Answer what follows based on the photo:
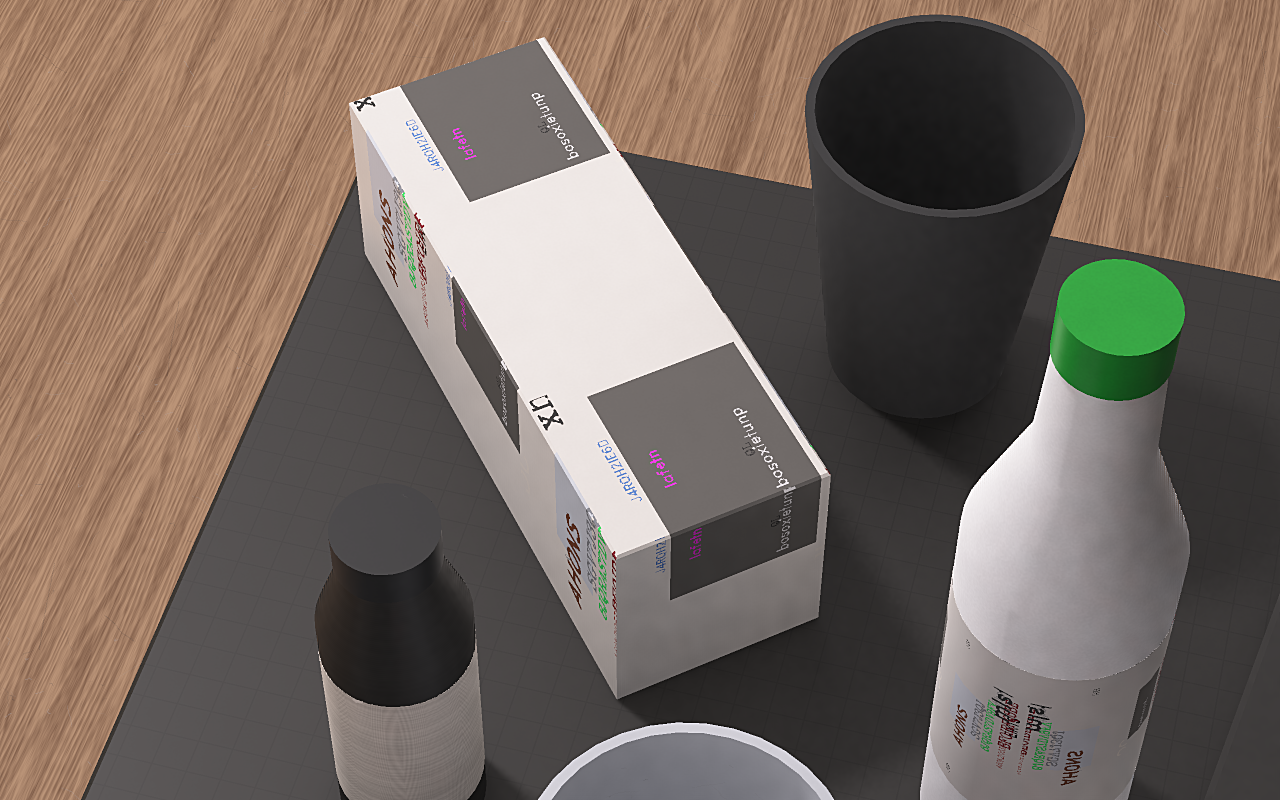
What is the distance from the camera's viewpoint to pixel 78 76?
6.585 feet

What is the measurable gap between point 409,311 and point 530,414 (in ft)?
0.385

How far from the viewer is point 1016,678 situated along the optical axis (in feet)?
2.560

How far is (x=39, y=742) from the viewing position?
1.681m

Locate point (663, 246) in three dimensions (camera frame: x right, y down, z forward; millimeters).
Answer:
(7, -48, 919)

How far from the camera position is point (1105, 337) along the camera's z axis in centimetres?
69.6

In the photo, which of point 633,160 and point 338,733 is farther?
point 633,160

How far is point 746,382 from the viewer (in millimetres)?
886

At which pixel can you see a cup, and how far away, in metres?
(934, 148), 0.964 metres

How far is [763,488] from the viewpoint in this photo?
862 millimetres

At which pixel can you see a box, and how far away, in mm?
(590, 367), 889 mm

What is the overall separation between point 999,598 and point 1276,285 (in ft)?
0.958

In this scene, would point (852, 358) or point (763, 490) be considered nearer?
point (763, 490)

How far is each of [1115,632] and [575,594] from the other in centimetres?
20.5

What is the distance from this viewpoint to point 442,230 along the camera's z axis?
923 mm

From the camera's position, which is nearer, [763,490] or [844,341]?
[763,490]

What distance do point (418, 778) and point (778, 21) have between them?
1.265 metres

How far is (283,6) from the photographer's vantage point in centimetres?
204.9

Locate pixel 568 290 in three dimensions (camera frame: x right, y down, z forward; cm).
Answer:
(-2.2, -3.4, 90.8)
